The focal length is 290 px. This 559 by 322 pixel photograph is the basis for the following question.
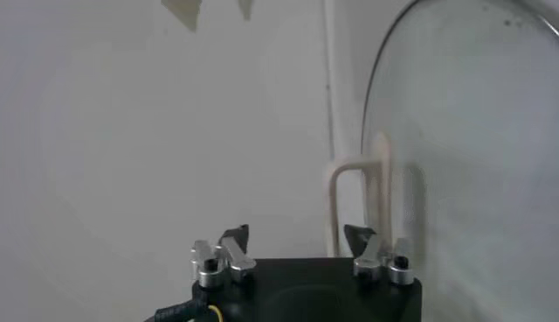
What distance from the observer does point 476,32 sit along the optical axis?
0.143 m

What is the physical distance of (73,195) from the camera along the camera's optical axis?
1.973 feet

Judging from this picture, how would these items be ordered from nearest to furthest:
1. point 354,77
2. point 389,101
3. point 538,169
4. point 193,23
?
1. point 538,169
2. point 389,101
3. point 354,77
4. point 193,23

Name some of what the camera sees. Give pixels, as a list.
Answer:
- cream handle (360, 197)

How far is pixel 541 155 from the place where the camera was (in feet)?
0.370

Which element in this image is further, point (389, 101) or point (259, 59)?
point (259, 59)

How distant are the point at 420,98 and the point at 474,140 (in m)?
0.064

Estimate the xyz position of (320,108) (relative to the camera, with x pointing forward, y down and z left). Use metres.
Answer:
(0.579, -0.110, -0.078)

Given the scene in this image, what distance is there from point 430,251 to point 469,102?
11.0 centimetres

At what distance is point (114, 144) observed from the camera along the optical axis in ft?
1.932

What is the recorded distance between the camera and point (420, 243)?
0.717 ft

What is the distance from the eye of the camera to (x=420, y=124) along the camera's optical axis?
20.6 centimetres

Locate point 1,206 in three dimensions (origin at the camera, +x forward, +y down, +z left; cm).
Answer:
(60.5, 9.2, 59.7)

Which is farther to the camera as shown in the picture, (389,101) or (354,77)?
(354,77)

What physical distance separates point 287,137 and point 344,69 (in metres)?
0.195

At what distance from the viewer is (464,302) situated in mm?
170

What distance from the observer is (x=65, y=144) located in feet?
1.935

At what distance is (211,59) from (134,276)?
19.20 inches
